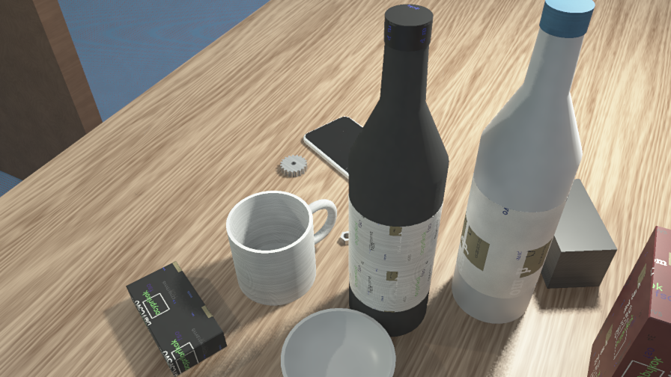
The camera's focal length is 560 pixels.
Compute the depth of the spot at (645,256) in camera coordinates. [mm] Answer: 411
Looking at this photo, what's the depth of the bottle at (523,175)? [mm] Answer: 409
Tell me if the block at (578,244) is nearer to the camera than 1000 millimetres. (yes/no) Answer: yes
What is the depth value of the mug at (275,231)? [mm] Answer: 595
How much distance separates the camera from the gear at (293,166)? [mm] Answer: 694
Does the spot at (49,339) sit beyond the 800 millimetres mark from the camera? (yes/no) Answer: no
